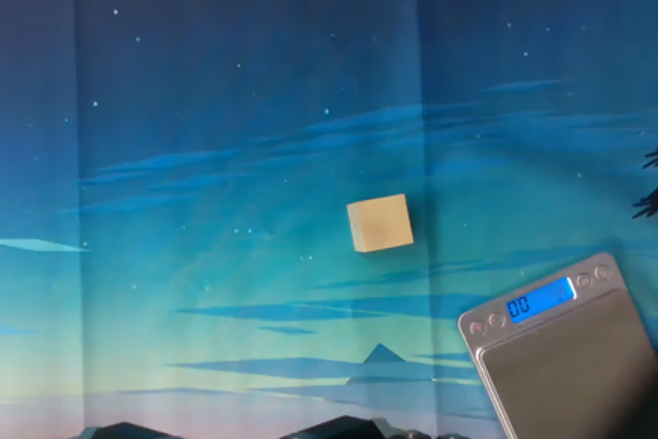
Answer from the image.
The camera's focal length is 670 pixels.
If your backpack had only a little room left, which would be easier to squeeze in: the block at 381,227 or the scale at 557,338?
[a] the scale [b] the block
b
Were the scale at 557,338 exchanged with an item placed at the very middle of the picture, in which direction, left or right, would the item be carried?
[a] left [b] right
b
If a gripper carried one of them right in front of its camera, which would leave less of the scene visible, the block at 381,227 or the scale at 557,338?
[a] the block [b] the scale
b
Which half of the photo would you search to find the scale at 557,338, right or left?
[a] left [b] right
b
